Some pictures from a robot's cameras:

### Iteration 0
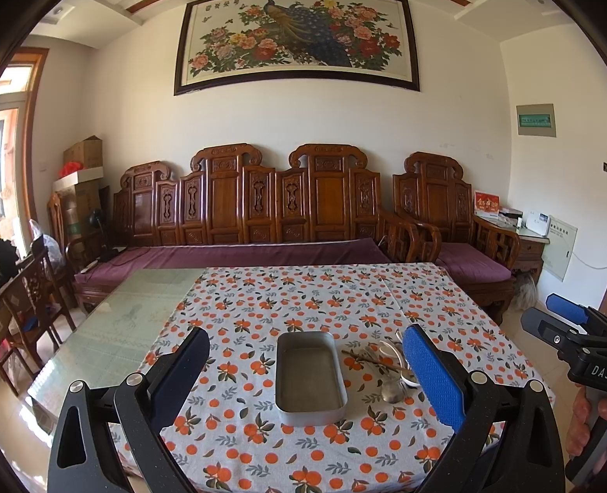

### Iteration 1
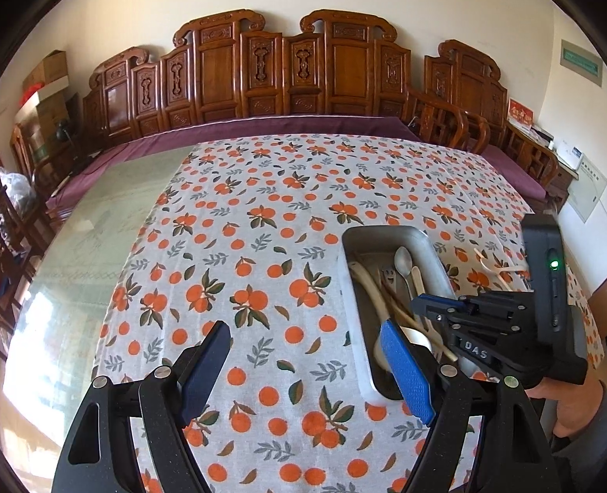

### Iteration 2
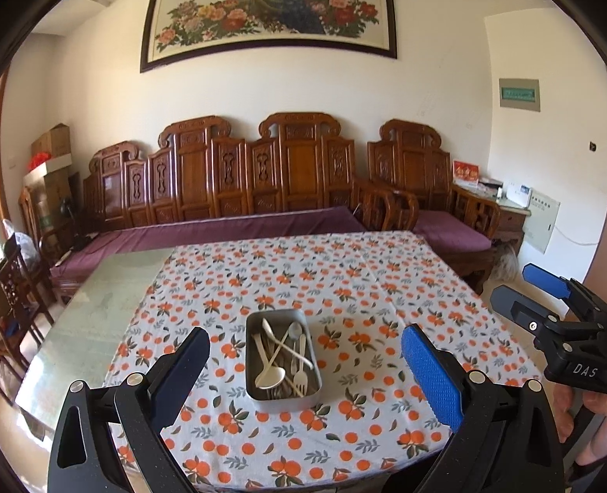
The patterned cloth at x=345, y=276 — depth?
690 mm

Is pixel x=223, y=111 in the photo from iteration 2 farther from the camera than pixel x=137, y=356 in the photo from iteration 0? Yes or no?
yes

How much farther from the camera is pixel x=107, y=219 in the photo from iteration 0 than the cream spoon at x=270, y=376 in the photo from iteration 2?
1182 mm

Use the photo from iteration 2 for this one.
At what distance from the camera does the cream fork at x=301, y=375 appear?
377 mm

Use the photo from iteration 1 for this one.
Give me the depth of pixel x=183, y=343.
243 mm

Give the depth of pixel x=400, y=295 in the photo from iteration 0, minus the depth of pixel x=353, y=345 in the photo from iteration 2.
272 mm

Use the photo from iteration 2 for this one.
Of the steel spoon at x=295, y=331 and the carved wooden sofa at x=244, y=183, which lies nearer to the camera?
the steel spoon

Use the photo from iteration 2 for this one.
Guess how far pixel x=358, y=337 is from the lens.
482 mm

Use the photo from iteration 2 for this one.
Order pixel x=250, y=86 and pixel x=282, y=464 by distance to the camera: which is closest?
pixel x=282, y=464

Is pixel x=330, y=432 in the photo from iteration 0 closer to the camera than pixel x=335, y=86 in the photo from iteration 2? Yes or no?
yes

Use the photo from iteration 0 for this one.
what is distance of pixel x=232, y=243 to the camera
1577 mm

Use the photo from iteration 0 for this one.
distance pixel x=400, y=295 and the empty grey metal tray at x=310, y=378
441 mm

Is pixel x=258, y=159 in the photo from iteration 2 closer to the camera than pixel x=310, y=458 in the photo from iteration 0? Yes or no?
no

